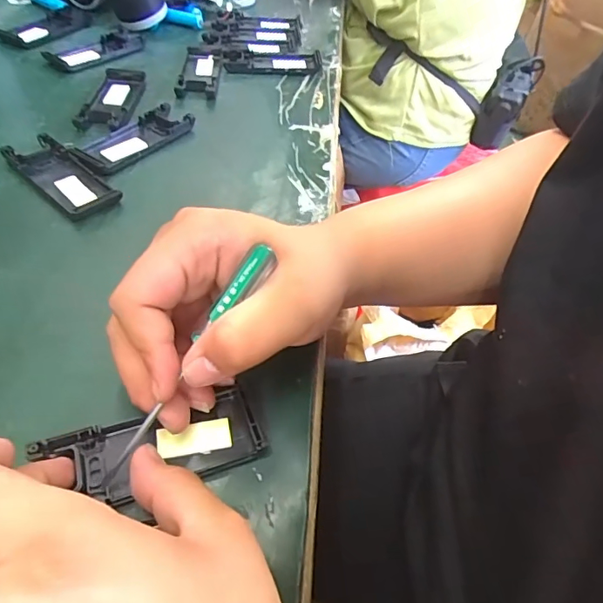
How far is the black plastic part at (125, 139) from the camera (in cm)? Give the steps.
Opposite edges: (84, 164), (190, 114)
True size: about 9.7 cm
Size in pixels = sqrt((190 - 84)^2 + (164 - 114)^2) = 117 px
Focal length: about 490 px
Depth = focal length * true size / size in pixels = 490 * 9.7 / 117 = 40.6 cm
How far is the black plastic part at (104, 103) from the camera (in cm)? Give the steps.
Opposite edges: (126, 69), (84, 131)
True size: about 6.9 cm
Size in pixels = sqrt((126 - 84)^2 + (131 - 69)^2) = 75 px
Depth = focal length * true size / size in pixels = 490 * 6.9 / 75 = 45.1 cm
